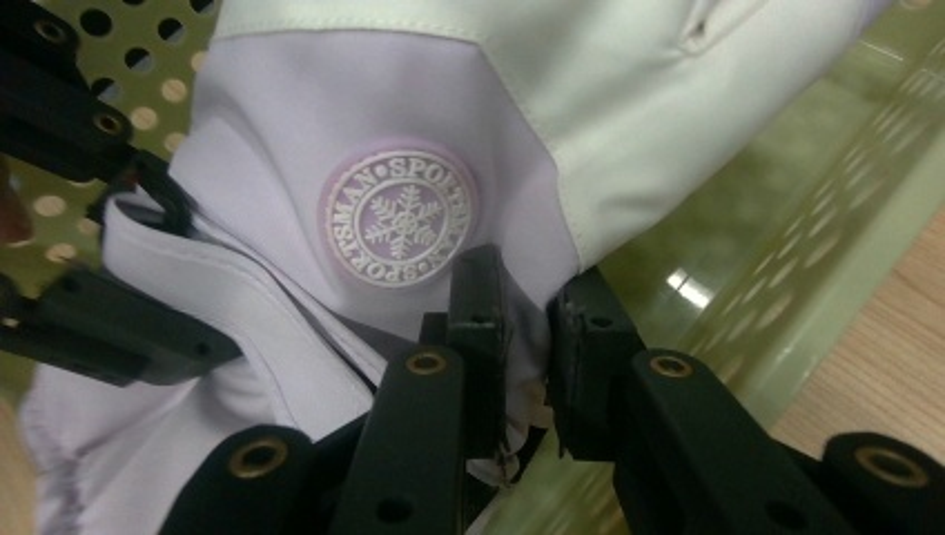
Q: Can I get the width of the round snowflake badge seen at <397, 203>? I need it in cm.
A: 2.6 cm
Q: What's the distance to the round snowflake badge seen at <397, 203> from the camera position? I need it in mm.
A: 85 mm
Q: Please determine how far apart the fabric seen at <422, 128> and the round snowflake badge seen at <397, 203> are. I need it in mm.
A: 14 mm
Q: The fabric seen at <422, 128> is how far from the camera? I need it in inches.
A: 3.2 in
